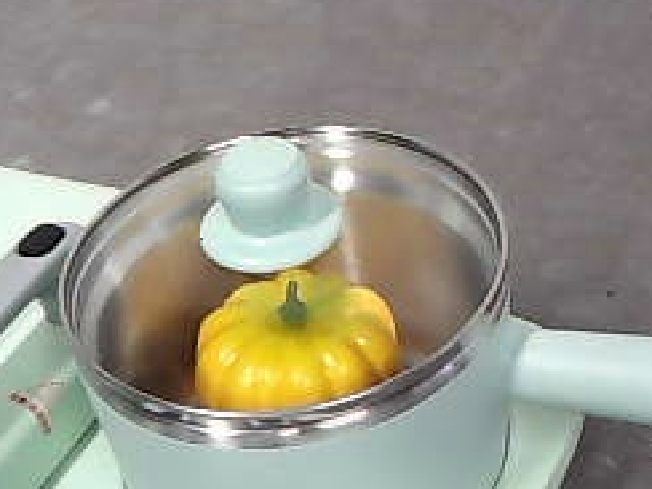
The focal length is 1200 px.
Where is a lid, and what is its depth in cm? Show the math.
Location: (364, 204)
Opposite edges: (72, 332), (504, 232)
Size in the image = sqrt((504 - 72)**2 + (332 - 232)**2) = 443 px
True size ~ 15.4 cm
Depth = focal length * true size / size in the image = 1200 * 15.4 / 443 = 41.7 cm
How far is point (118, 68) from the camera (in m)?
0.840
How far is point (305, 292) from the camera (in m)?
0.470
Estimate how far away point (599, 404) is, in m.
0.399
